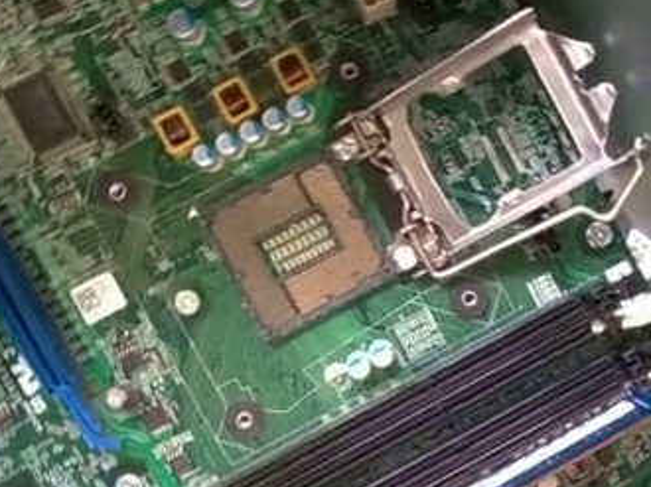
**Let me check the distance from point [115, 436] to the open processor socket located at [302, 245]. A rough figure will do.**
roughly 8 cm

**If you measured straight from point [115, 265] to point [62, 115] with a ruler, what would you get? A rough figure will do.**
roughly 4 cm

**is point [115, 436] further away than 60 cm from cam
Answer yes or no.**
no

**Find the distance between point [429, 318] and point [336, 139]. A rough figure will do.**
roughly 6 cm

